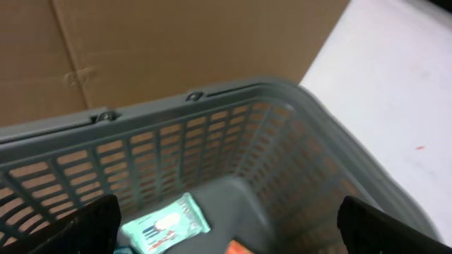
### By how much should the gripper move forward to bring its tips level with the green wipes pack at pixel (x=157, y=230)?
~186 mm

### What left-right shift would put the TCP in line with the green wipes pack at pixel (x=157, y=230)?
112 mm left

